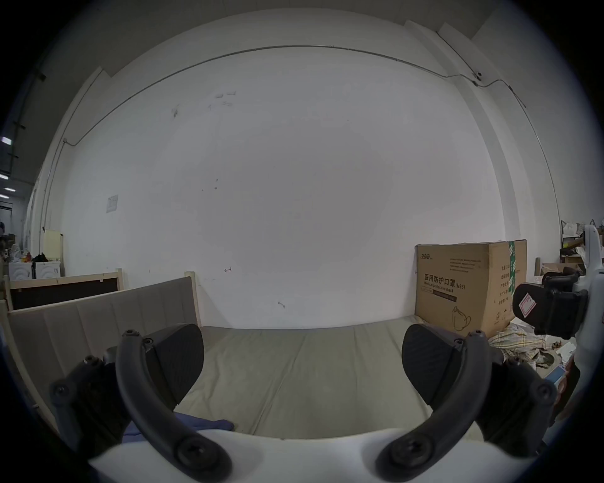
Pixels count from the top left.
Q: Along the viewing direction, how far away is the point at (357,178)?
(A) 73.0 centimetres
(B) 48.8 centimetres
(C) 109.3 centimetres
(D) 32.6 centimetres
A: C
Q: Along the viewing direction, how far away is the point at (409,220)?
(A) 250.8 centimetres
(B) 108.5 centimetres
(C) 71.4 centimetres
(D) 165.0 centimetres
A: B
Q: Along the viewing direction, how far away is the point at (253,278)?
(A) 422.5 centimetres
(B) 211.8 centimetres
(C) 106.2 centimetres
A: C
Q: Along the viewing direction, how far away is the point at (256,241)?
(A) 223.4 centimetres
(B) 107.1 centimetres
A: B
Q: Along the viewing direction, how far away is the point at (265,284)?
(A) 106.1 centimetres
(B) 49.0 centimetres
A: A
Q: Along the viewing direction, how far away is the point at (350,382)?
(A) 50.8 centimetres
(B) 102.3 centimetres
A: A
